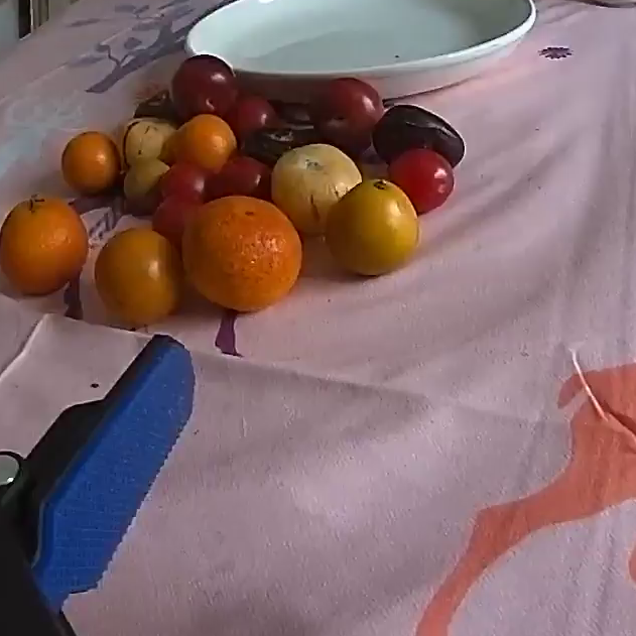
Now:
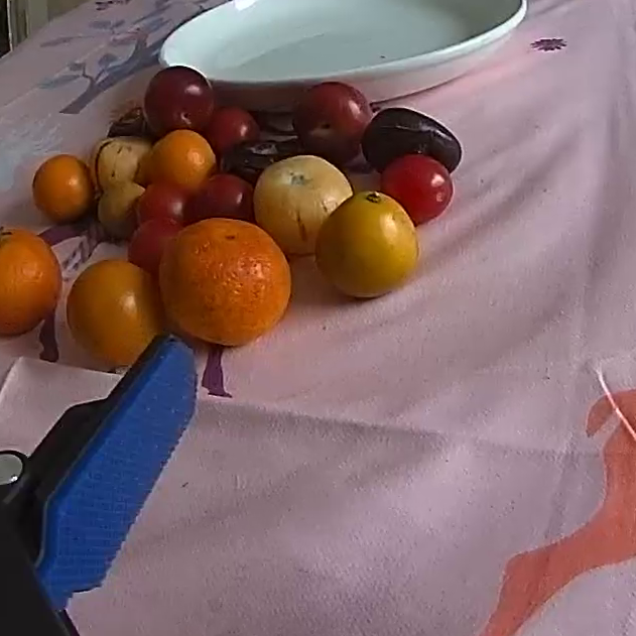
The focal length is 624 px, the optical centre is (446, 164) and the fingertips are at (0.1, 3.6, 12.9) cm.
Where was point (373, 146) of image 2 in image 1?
[383, 139]
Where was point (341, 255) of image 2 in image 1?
[348, 236]
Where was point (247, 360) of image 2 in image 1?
[257, 325]
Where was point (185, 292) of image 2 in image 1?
[206, 261]
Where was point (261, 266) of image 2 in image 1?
[276, 240]
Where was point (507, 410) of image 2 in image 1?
[488, 381]
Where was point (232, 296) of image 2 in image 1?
[248, 265]
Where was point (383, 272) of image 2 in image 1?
[385, 253]
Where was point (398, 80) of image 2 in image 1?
[410, 78]
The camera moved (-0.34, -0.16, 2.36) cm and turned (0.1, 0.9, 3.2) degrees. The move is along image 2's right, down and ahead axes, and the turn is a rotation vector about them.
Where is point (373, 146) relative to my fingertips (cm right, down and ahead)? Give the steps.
In image 1: (383, 139)
Lens distortion: small
With the camera's turn undone = (383, 139) rotated by (-0.1, -0.9, -3.2) degrees = (372, 144)
Parallax in y = 144 − 146 = -2 px, too small to triangulate
Estimated depth ≈ 27.5 cm
Right of the camera = (x − centre x) × depth / focal length = (373 − 446) × 27.5 / 624 = -3.2 cm
Down from the camera = (y − centre y) × depth / focal length = (146 − 164) × 27.5 / 624 = -0.8 cm
Offset = (right, down, depth) − fingertips = (-3.2, -0.8, 27.5) − (0.1, 3.6, 12.9) = (-3.3, -4.4, 14.6) cm
Between the fingers? no
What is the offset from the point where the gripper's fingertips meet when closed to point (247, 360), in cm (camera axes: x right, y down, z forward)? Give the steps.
In image 1: (257, 325)
Lens distortion: too large to triangulate
Estimated depth ≈ 20.1 cm
Right of the camera ≈ -6.9 cm
Down from the camera ≈ 6.8 cm
Offset = (right, down, depth) − fingertips = (-6.9, 6.8, 20.1) − (0.1, 3.6, 12.9) = (-7.0, 3.2, 7.2) cm
Between the fingers? no
